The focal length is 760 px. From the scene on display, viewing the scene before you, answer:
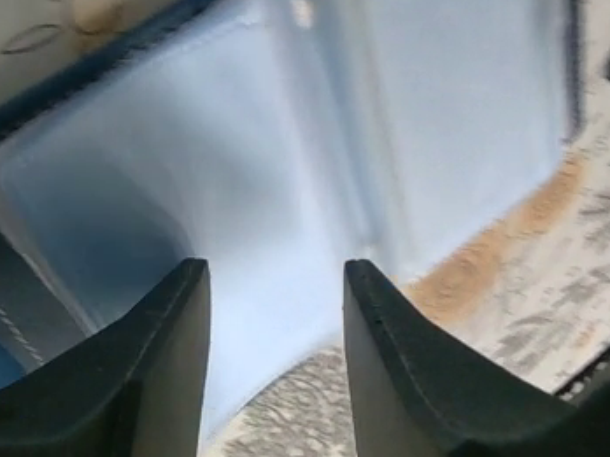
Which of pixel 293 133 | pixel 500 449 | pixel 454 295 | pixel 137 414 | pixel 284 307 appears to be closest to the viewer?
pixel 500 449

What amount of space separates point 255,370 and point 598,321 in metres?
0.19

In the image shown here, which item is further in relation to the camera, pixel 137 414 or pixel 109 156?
pixel 109 156

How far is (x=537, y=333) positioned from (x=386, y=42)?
6.60 inches

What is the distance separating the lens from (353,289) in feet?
0.42

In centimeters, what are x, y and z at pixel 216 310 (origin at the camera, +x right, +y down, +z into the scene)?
(-1.9, 1.8, 16.6)

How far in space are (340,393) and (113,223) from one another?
111mm

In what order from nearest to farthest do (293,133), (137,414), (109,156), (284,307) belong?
(137,414) → (109,156) → (293,133) → (284,307)

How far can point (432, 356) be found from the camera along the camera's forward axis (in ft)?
0.31

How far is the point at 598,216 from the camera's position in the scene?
27.1 centimetres

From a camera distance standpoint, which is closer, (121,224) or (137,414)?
(137,414)

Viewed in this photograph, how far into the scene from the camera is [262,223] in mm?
161

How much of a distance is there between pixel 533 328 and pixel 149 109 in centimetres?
19.5

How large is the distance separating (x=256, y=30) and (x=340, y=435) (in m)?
0.14

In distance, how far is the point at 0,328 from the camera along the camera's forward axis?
139mm

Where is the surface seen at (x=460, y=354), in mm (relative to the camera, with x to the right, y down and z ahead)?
(19, 16, 96)

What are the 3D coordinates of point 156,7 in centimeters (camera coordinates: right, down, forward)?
(-2.6, -3.9, 13.1)

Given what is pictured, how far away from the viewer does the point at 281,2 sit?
13.9 cm

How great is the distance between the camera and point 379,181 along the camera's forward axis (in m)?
0.17

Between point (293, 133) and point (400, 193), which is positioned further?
point (400, 193)

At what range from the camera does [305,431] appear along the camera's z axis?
8.93 inches

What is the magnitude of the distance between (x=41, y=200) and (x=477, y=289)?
0.510 ft

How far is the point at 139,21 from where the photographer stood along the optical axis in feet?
0.43
